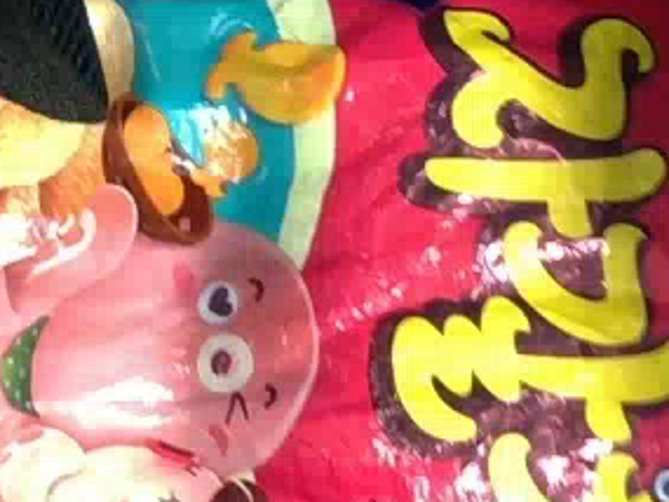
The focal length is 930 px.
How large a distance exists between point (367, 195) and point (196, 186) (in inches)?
1.34

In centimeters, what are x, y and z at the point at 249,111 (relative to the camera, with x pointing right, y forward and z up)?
(-1.7, 19.6, 2.8)

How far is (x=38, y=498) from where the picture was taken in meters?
0.177

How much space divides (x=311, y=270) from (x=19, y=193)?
5.9 centimetres

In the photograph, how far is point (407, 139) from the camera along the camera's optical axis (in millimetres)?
191

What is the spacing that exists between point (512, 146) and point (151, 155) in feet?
0.238

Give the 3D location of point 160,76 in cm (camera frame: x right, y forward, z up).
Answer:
(-3.5, 19.9, 3.6)

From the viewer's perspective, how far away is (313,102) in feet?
0.639

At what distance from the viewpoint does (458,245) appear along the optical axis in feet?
0.606

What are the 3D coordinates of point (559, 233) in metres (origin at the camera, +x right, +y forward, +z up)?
(0.045, 0.183, 0.004)

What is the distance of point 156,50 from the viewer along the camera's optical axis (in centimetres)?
20.2

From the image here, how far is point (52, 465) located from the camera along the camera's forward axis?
0.586 ft

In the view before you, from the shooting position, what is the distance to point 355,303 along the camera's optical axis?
0.185 m

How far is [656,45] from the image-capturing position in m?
0.194

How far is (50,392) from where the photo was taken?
0.181 m

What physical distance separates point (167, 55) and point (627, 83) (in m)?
0.096

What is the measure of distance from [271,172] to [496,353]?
58 millimetres

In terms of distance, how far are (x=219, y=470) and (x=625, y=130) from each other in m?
0.106
